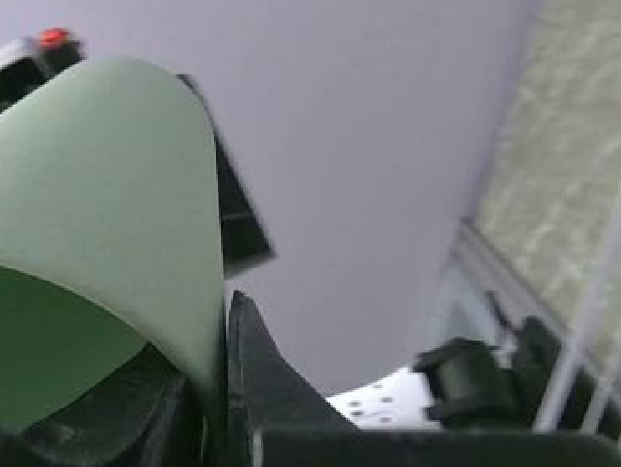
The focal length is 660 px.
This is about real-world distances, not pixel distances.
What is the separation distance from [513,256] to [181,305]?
0.713 meters

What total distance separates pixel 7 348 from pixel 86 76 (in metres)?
0.073

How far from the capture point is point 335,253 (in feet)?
2.854

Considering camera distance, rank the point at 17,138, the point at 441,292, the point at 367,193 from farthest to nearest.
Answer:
the point at 441,292
the point at 367,193
the point at 17,138

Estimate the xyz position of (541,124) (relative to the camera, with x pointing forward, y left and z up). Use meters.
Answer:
(0.731, -0.246, 0.117)

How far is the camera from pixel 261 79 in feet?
2.442

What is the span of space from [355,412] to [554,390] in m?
0.178

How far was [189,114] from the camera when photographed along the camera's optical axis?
7.11 inches

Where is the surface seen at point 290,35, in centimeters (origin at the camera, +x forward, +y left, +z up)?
(72.7, 2.3, 21.9)

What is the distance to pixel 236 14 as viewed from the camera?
705 mm

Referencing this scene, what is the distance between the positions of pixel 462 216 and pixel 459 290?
0.096 m

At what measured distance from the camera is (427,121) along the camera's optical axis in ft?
2.645

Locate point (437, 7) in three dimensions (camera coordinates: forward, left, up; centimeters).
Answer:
(74.3, -14.0, 25.1)

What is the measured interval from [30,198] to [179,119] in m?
0.074

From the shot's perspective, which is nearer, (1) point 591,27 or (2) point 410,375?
(2) point 410,375

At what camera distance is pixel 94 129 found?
0.441 ft

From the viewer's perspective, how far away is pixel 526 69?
766 mm

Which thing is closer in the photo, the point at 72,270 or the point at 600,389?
the point at 72,270

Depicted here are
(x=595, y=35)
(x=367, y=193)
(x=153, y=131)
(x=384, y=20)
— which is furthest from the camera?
(x=367, y=193)

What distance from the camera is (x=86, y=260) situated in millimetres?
95

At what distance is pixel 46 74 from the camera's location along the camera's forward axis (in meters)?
0.316

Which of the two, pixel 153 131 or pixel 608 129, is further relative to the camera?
pixel 608 129

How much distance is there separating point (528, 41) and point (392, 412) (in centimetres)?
44.7
